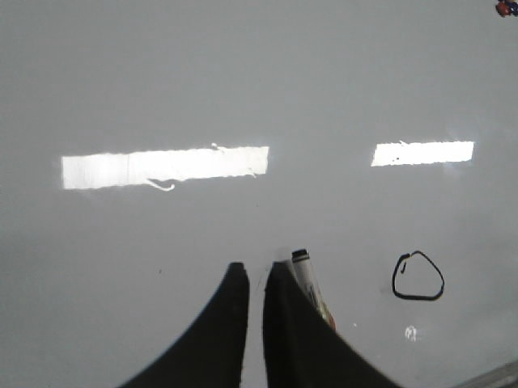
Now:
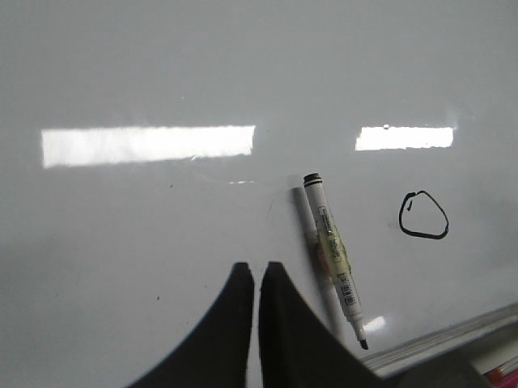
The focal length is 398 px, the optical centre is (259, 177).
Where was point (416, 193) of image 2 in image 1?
[410, 254]
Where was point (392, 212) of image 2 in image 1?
[385, 277]
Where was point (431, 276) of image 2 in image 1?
[424, 341]
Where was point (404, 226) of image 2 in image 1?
[397, 290]
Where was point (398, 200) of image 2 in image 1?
[391, 262]
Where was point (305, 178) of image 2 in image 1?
[293, 253]
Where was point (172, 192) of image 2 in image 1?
[160, 277]
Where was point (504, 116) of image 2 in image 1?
[507, 164]
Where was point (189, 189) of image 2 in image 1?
[177, 272]
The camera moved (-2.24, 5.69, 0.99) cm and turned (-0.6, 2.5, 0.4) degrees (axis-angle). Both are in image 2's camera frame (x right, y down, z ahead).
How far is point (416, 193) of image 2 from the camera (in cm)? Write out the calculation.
Same point in image 1: (410, 254)
Lens distortion: small
With the camera's turn undone = (410, 254) rotated by (0.6, -2.5, -0.4) degrees = (391, 248)
Parallax in y = 248 - 193 = 55 px
Pixels from centre = 248 - 177 = 71 px
Depth = (focal length * move down - pixels from centre * move ahead) / parallax = (398 * 5.69 - 71 * 0.99) / 55 = (2264.62 - 70.29) / 55 = 2194.33 / 55 = 39.9 cm
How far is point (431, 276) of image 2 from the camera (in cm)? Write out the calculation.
Same point in image 1: (424, 341)
Lens distortion: small
With the camera's turn undone = (424, 341) rotated by (0.6, -2.5, -0.4) degrees = (404, 332)
Parallax in y = 332 - 276 = 56 px
Pixels from centre = 332 - 177 = 155 px
Depth = (focal length * move down - pixels from centre * move ahead) / parallax = (398 * 5.69 - 155 * 0.99) / 56 = (2264.62 - 153.45) / 56 = 2111.17 / 56 = 37.7 cm
